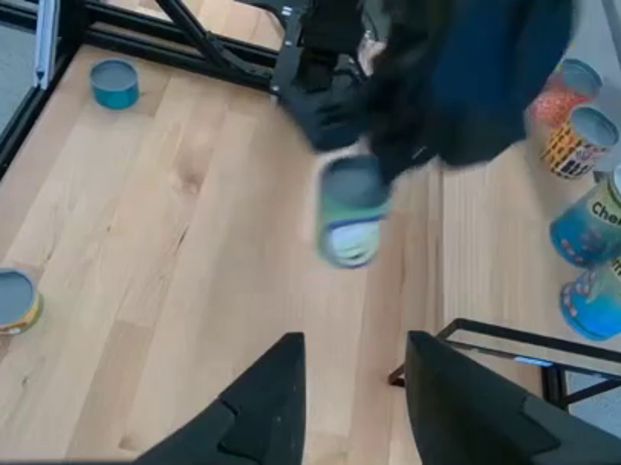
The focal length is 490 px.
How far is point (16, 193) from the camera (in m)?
0.600
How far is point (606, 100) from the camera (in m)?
2.492
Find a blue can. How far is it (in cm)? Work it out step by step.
Position in the image: (113, 78)
Edge pixels: (111, 58), (117, 108)
Size in the image = √((117 - 111)² + (108 - 58)²) = 50 px
Real size ≈ 7.3 cm
Distance = focal length · real size / size in the image = 490 · 7.3 / 50 = 71.5 cm
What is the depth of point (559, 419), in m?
0.067
